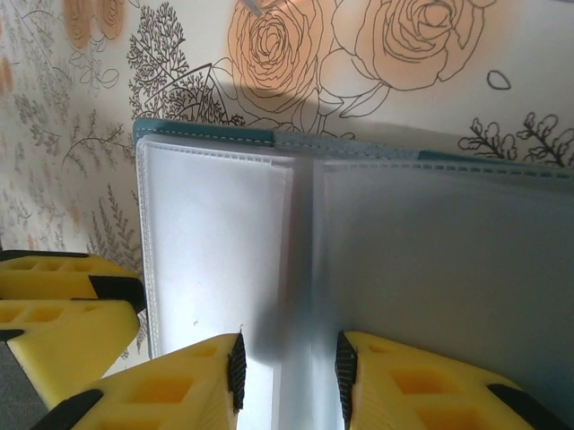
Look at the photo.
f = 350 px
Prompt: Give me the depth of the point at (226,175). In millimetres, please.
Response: 94 millimetres

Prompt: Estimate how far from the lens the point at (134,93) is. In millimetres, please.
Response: 155 millimetres

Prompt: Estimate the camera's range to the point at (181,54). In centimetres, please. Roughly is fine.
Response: 13 centimetres

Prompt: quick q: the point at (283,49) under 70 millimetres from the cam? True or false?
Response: false

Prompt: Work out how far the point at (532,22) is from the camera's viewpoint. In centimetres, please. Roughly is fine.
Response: 6 centimetres

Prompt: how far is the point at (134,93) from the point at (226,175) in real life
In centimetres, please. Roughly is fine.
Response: 9 centimetres

